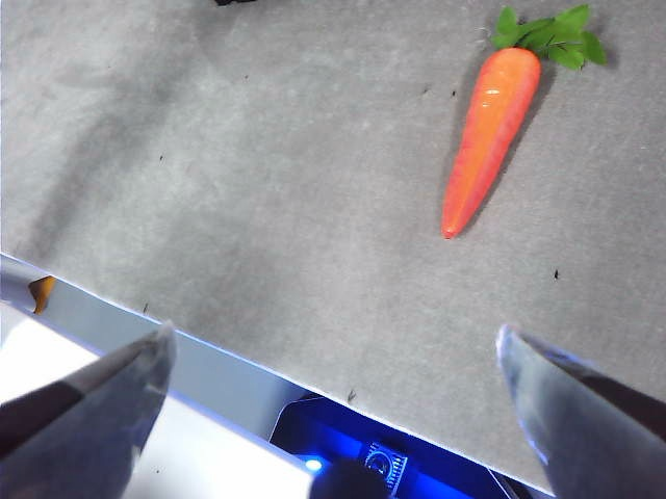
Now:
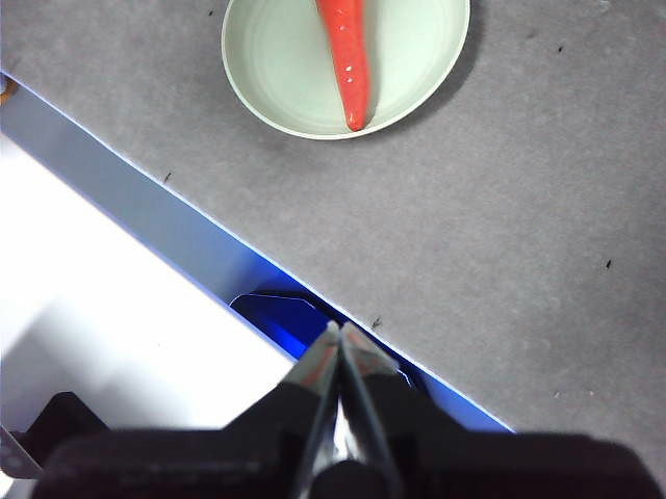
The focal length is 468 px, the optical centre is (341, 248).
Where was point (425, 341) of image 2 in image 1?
[400, 402]
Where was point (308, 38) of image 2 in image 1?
[241, 153]
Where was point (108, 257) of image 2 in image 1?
hidden
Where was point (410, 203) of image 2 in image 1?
[356, 269]
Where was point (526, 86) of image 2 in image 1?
[431, 134]
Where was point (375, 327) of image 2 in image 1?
[350, 401]
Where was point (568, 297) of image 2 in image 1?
[527, 319]
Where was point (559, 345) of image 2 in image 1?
hidden
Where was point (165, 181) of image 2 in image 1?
[144, 312]
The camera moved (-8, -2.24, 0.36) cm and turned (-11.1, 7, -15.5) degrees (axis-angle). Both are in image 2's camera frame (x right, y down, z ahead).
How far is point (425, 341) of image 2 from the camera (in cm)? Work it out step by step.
Same point in image 1: (400, 402)
Lens distortion: small
Without the rotation = (400, 402) rotated by (11.1, -7, 15.5) degrees = (312, 309)
Parallax in x = 312 - 425 = -113 px
Pixels from centre = 312 - 341 = -29 px
Depth = (focal length × move right - pixels from centre × move ahead) / parallax = (468 × (-8) - (-29) × 0.36) / (-113) = (-3744 - (-10.44)) / (-113) = -3733.56 / (-113) = 33.0 cm
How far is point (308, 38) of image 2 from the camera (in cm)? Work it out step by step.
Same point in image 1: (241, 153)
Lens distortion: small
Without the rotation = (241, 153) rotated by (11.1, -7, 15.5) degrees = (216, 15)
Parallax in x = 216 - 308 = -92 px
Pixels from centre = 216 - 341 = -125 px
Depth = (focal length × move right - pixels from centre × move ahead) / parallax = (468 × (-8) - (-125) × 0.36) / (-92) = (-3744 - (-45)) / (-92) = -3699 / (-92) = 40.2 cm
